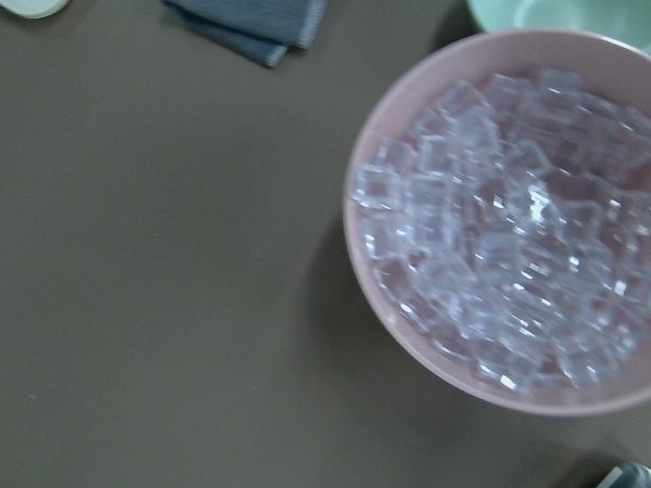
**Question:** Looking at this photo, what's the depth of the surface at [174, 40]? A rough figure will do.
**Answer:** 42 cm.

**Question:** How far is the surface at [153, 115] from where the picture was taken? A rough figure will do.
**Answer:** 41 cm.

**Question:** Tell me the distance between the camera and the surface at [154, 155]. A rough figure will do.
**Answer:** 41 cm.

